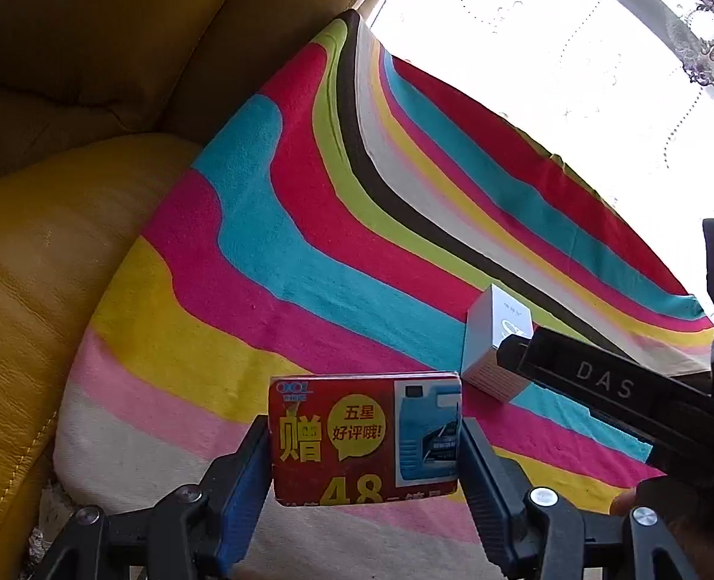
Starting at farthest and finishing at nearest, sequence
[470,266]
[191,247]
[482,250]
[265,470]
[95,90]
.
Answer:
[482,250] > [470,266] > [95,90] > [191,247] > [265,470]

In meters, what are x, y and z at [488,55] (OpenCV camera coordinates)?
(0.219, -0.409, 0.513)

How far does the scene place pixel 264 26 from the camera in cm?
23.9

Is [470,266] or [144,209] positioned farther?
[470,266]

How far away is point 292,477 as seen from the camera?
89 millimetres

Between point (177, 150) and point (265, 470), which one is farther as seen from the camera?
point (177, 150)

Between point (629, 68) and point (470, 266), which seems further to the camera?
point (629, 68)

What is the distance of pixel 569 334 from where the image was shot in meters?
0.376

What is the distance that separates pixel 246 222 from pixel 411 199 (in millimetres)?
235

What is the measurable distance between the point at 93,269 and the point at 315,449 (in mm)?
142

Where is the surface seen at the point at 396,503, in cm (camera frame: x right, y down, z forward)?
(1.8, 9.8, 14.9)

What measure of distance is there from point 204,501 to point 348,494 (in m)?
0.041

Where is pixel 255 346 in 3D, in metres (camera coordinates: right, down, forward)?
(-0.052, 0.028, 0.182)

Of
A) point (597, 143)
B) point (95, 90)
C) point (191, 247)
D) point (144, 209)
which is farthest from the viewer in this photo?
point (597, 143)

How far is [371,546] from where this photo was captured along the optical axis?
0.129 meters

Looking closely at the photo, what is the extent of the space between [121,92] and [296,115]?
168 mm

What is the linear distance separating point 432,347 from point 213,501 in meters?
0.196

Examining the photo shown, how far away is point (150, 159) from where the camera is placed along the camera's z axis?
0.759 feet

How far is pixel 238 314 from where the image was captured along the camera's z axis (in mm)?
190

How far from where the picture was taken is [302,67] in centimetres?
20.6

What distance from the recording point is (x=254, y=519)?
3.12 inches

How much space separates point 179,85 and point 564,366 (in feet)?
1.122

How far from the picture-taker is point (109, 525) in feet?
0.191
